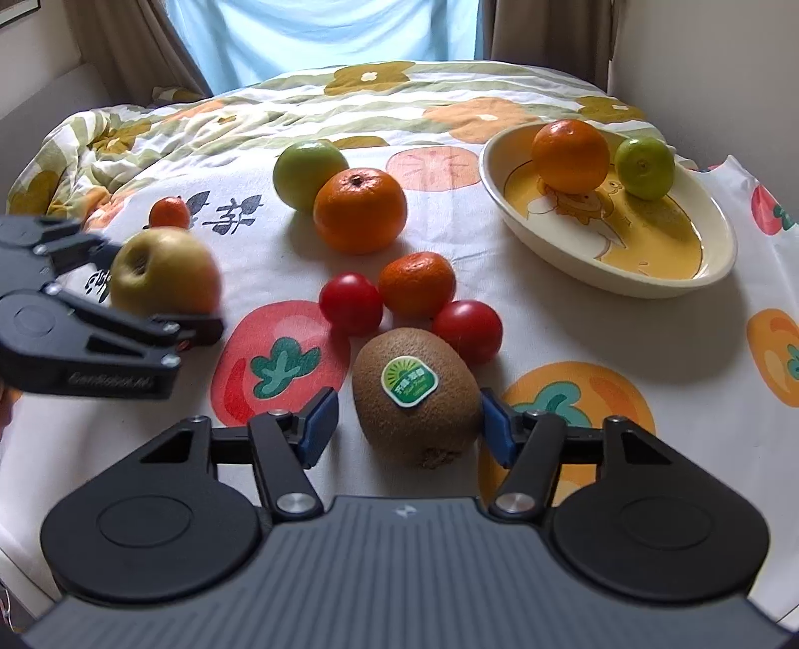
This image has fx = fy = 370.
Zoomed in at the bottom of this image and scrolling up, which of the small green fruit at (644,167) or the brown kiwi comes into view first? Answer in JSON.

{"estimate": "the brown kiwi"}

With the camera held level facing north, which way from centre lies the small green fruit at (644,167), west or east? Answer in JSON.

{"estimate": "east"}

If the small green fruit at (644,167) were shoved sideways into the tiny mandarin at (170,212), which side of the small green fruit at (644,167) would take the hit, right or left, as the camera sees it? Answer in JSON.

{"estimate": "left"}

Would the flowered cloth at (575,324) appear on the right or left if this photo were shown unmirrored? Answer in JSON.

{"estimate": "right"}

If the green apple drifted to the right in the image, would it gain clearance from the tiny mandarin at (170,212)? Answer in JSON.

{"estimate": "yes"}

